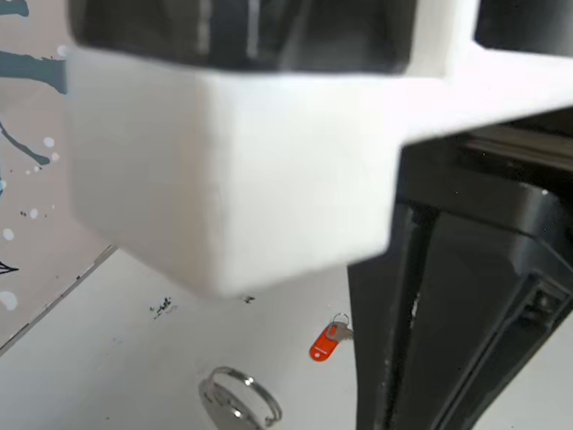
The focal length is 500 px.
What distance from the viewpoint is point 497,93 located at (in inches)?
2.62

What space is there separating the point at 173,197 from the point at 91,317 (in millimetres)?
652

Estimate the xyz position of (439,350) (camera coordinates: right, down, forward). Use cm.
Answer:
(3.3, 2.7, 10.6)

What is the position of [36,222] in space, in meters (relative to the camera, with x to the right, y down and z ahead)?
(-0.322, 0.007, 0.690)

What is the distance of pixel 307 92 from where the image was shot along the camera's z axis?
0.045m

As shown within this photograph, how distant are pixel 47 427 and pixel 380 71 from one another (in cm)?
58.5

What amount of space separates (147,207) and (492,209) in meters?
0.071

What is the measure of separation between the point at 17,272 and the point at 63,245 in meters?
0.067

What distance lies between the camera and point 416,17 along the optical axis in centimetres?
5.4

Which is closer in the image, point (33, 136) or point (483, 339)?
point (483, 339)

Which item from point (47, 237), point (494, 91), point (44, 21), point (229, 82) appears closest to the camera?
point (229, 82)

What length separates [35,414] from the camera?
1.809 ft

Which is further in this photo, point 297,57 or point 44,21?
point 44,21

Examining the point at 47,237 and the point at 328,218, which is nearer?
the point at 328,218

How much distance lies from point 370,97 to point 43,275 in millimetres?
742

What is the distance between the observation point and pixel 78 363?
1.951ft

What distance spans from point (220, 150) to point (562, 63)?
0.232 ft

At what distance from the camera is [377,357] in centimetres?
11.7

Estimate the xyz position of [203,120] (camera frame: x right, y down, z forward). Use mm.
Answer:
(-7, -7, 42)

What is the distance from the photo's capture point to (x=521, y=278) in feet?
0.302

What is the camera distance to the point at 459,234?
0.326ft

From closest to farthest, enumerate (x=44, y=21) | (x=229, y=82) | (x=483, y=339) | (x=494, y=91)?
(x=229, y=82) < (x=494, y=91) < (x=483, y=339) < (x=44, y=21)

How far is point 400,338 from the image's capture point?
0.115m
